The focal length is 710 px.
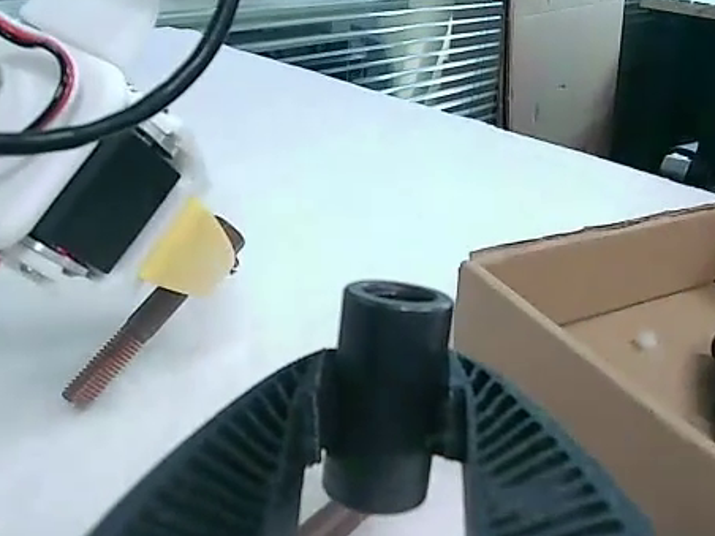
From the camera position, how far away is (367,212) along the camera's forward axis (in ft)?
1.312

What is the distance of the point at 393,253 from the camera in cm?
35.6

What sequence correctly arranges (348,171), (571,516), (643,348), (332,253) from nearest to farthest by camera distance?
1. (571,516)
2. (643,348)
3. (332,253)
4. (348,171)

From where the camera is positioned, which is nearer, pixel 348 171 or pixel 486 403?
pixel 486 403

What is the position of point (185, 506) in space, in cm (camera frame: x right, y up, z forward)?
(-2.1, -3.0, 9.2)

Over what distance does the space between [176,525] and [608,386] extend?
135 millimetres

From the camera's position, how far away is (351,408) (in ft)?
0.411

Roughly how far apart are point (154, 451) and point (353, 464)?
12.7cm

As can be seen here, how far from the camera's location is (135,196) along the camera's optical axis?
19.8cm

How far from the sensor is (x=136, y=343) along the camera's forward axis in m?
0.242

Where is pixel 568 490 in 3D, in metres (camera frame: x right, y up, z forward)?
(0.028, -0.029, 0.092)

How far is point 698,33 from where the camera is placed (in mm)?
1511

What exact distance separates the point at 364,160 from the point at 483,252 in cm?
24.5

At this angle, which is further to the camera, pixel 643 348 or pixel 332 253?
pixel 332 253

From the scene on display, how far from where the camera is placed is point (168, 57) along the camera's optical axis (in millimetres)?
694

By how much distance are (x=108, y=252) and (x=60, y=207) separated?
0.017 m

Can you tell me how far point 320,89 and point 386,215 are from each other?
0.271 m

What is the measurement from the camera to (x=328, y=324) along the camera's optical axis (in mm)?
298

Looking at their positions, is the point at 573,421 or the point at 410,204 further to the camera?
the point at 410,204

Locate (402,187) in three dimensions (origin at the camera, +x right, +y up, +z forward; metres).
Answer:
(0.027, 0.049, 0.433)

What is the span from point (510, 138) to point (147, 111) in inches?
15.63

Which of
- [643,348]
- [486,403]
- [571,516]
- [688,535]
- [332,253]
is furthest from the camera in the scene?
[332,253]

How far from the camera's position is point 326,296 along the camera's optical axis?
319 mm
